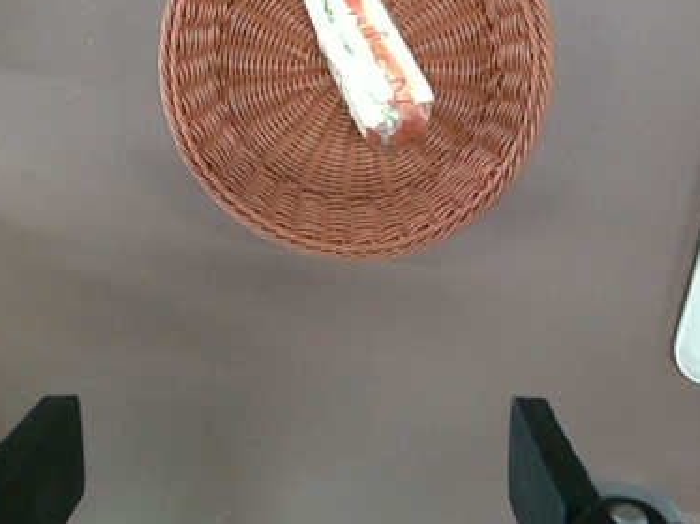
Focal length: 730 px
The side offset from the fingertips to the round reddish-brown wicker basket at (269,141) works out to 5.6 centimeters to the left.
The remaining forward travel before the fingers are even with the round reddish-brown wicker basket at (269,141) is 44.1 centimeters.
